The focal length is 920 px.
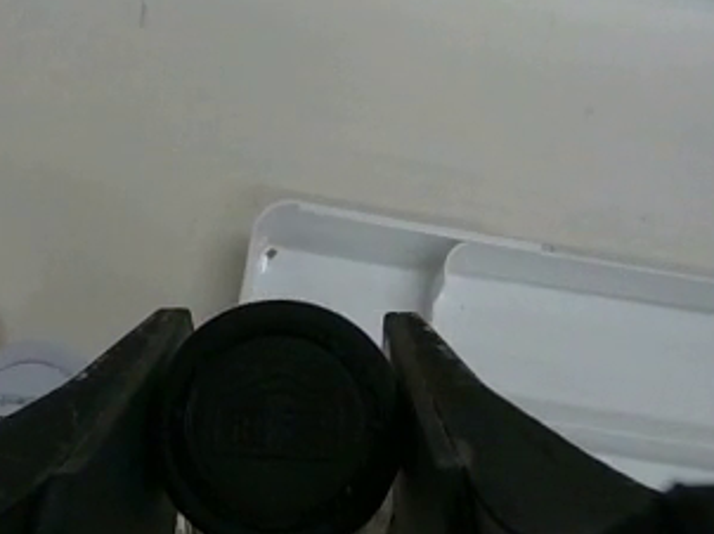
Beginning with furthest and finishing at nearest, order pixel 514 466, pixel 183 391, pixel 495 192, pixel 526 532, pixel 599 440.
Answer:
1. pixel 495 192
2. pixel 599 440
3. pixel 183 391
4. pixel 514 466
5. pixel 526 532

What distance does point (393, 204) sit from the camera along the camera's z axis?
1.592ft

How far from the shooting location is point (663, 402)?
0.461 m

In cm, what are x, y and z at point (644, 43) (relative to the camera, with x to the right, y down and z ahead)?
(16.8, -13.1, 54.2)

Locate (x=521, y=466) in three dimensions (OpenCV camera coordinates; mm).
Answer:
(15, 18, 85)

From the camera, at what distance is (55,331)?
44.0 centimetres

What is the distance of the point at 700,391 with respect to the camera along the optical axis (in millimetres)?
466

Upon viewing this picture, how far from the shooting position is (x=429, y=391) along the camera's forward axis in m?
0.106

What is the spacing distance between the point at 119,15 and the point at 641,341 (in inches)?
13.03

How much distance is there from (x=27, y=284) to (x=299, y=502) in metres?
0.375

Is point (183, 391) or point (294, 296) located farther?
point (294, 296)

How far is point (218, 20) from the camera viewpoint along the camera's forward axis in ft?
1.684

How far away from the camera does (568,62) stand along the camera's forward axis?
531 millimetres

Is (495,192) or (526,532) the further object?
(495,192)

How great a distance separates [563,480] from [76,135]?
1.441ft

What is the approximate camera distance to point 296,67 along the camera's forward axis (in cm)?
50.8

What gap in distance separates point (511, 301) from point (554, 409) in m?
0.057

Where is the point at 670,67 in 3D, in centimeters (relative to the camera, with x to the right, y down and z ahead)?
(18.2, -11.6, 53.8)

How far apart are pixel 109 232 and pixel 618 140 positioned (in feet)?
0.920

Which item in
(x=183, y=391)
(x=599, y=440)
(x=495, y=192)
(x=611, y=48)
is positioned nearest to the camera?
(x=183, y=391)

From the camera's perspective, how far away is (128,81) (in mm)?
493

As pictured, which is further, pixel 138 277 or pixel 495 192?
pixel 495 192

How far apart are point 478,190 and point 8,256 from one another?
0.802ft
